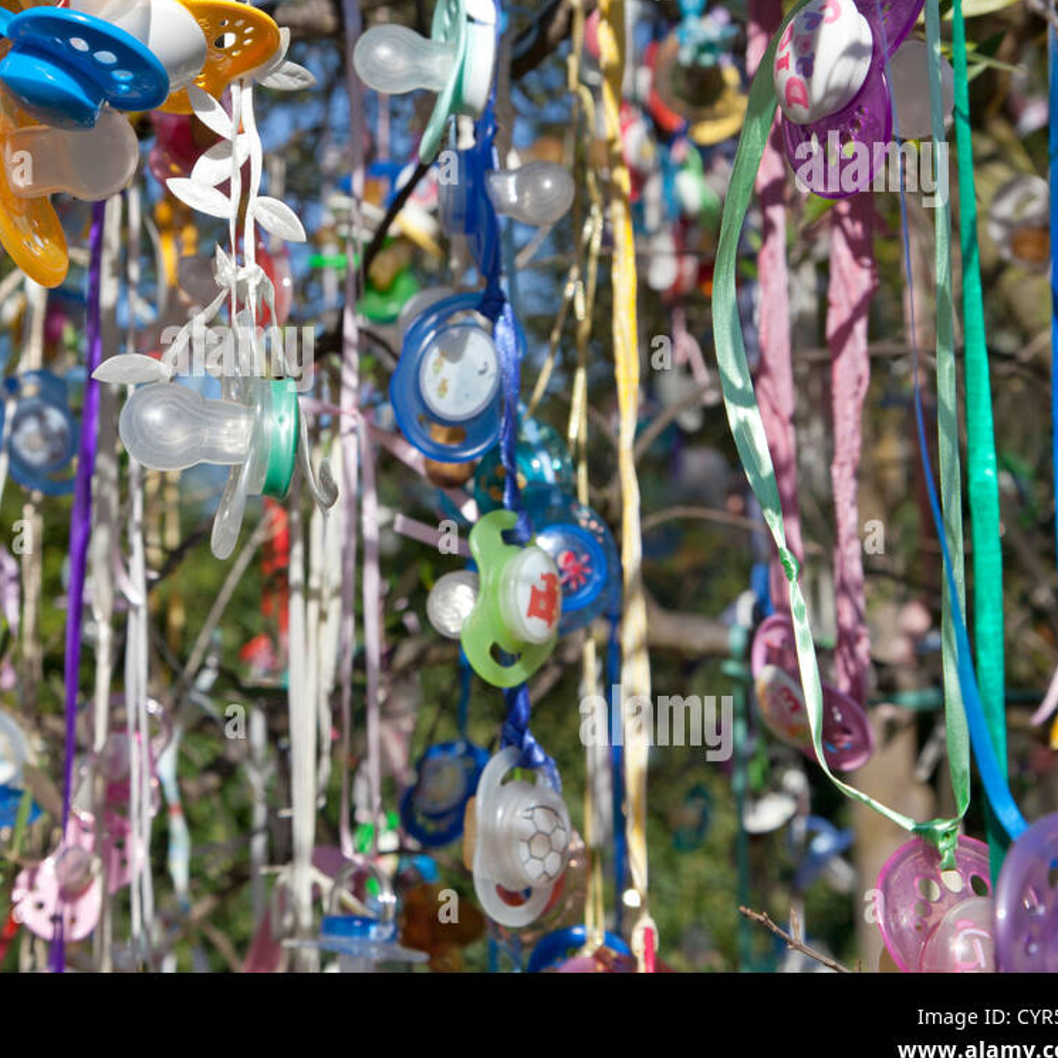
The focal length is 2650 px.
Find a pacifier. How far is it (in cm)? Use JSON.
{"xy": [845, 71], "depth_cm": 53.0}
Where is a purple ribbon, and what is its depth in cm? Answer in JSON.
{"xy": [78, 520], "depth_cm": 77.5}
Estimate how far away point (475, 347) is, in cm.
65.8
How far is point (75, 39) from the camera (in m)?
0.463
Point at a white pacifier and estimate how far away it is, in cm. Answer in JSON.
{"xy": [519, 842], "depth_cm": 64.0}
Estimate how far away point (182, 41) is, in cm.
48.2
